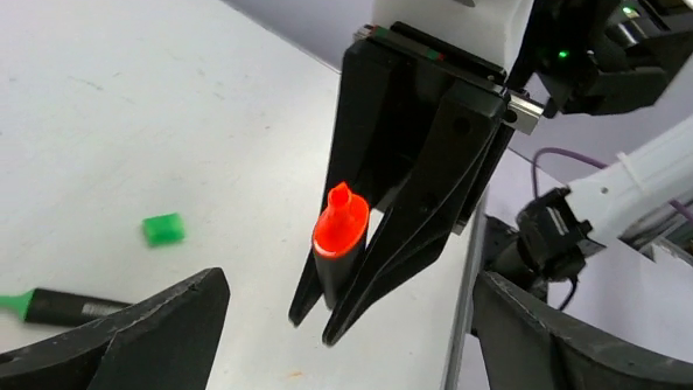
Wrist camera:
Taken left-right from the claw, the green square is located 7 in to the left.
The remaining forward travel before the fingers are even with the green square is 7 in.
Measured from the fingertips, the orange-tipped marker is 1 in away.
